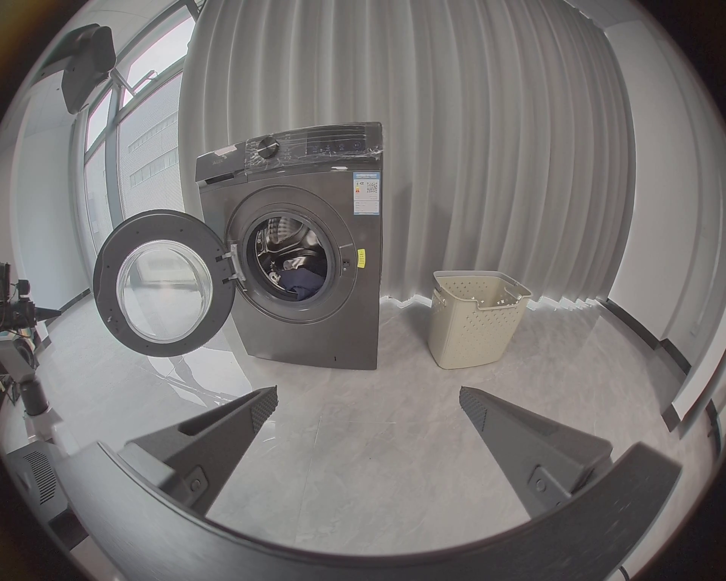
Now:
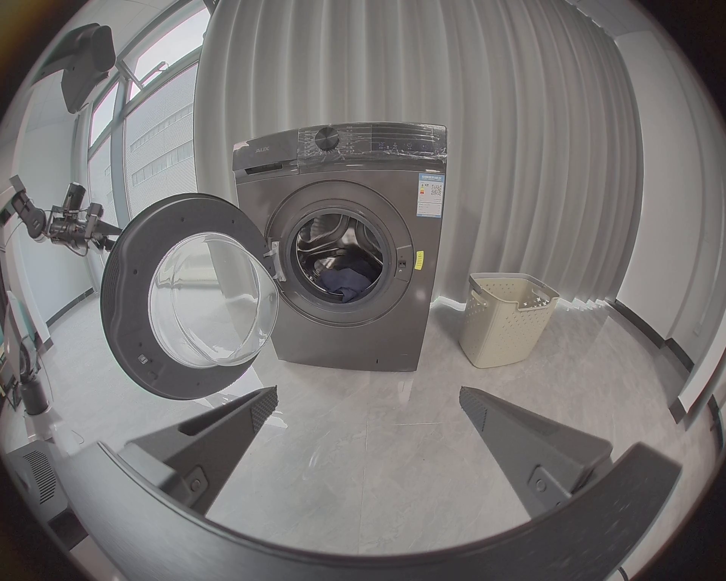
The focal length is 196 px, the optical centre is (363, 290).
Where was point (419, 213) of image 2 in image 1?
[356, 212]
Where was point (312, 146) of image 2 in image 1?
[256, 156]
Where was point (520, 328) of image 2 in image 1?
[486, 328]
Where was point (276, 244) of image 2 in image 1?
[234, 246]
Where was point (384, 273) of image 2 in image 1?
[331, 272]
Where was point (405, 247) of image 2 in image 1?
[347, 246]
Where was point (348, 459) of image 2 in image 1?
[296, 450]
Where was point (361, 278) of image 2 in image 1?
[315, 277]
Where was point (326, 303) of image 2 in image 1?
[282, 301]
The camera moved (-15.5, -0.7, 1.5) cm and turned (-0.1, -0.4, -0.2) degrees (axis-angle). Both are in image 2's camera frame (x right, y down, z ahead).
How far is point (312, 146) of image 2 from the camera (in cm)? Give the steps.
Match in image 1: (256, 156)
Lens distortion: too large to triangulate
Depth: about 41.0 cm
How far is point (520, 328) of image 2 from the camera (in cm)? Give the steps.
Match in image 1: (486, 328)
Lens distortion: too large to triangulate
Depth: about 63.1 cm
